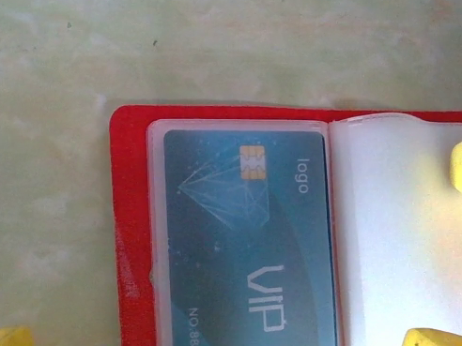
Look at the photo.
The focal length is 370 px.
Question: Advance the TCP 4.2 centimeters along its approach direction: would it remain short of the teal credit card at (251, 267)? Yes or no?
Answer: No.

